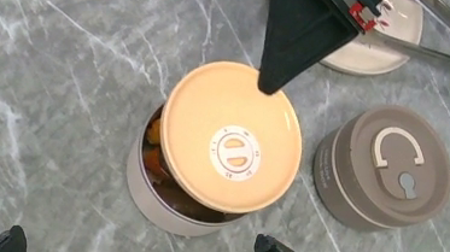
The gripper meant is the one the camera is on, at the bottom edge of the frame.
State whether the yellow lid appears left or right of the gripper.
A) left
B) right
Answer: B)
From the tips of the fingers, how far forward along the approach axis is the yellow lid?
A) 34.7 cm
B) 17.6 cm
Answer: B)
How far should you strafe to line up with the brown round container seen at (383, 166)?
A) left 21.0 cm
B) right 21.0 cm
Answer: B)
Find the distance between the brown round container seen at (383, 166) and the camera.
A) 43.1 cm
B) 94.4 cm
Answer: A)
